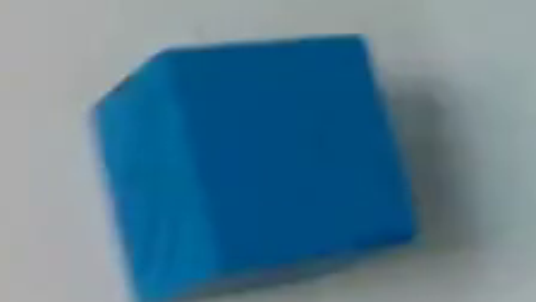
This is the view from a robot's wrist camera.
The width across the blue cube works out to 0.069 m.
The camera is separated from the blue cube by 0.320 m.
